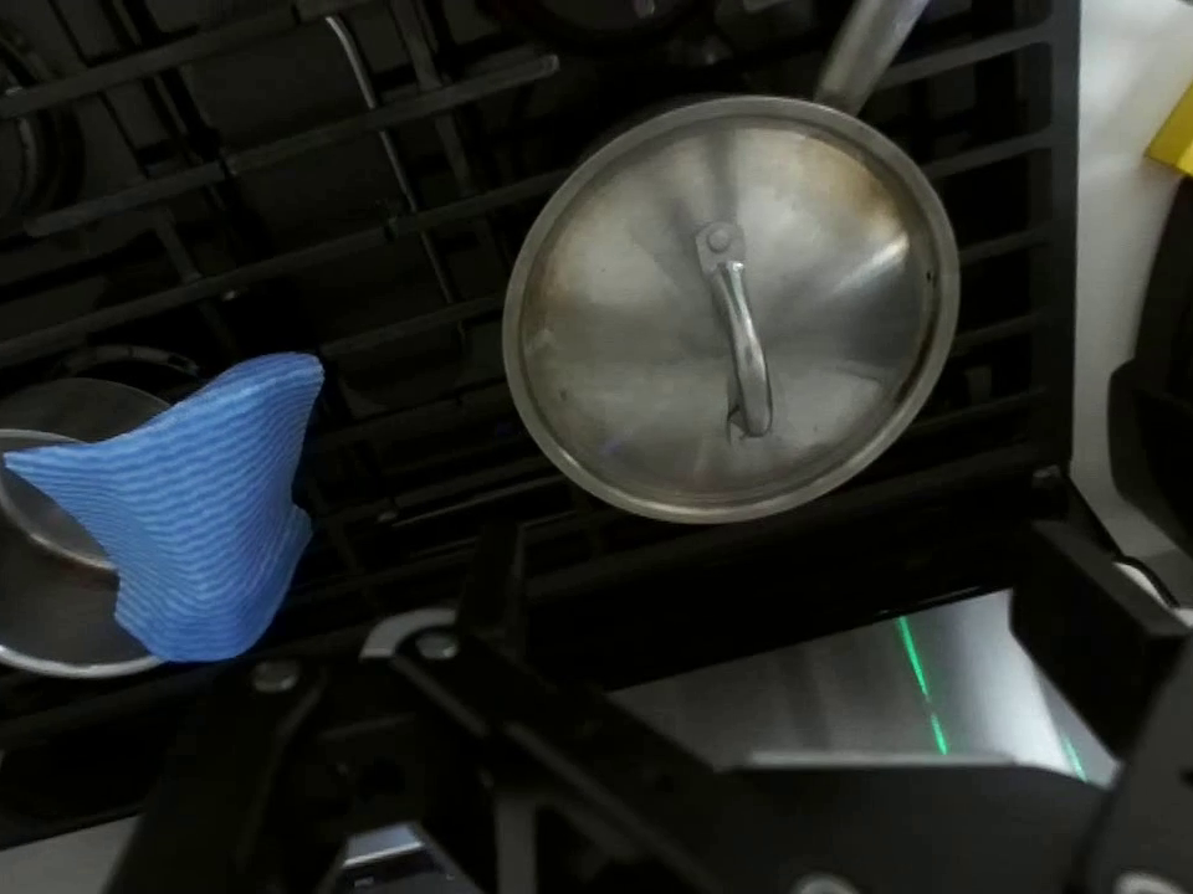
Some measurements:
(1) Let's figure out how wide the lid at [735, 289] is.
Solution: The real width of the lid at [735, 289] is roughly 0.188 meters.
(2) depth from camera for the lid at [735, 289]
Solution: The range from the camera to the lid at [735, 289] is 0.353 meters.
